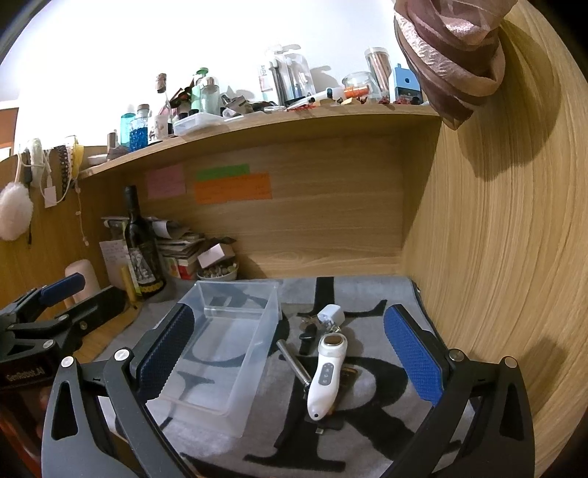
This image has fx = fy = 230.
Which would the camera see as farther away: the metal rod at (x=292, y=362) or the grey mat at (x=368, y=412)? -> metal rod
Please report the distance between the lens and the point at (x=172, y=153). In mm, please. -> 373
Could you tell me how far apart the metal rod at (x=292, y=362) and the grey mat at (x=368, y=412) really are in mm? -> 129
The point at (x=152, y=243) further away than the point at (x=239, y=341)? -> yes
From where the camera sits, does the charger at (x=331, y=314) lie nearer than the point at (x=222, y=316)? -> yes
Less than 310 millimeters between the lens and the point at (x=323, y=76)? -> no
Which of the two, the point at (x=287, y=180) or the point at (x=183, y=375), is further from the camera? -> point at (x=287, y=180)
